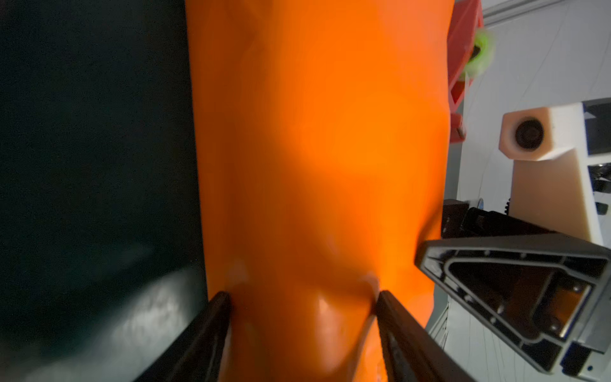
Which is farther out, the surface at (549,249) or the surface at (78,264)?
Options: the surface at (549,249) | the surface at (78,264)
the surface at (549,249)
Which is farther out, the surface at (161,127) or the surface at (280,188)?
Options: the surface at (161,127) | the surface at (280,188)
the surface at (161,127)
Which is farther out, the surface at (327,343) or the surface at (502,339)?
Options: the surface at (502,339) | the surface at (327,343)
the surface at (502,339)
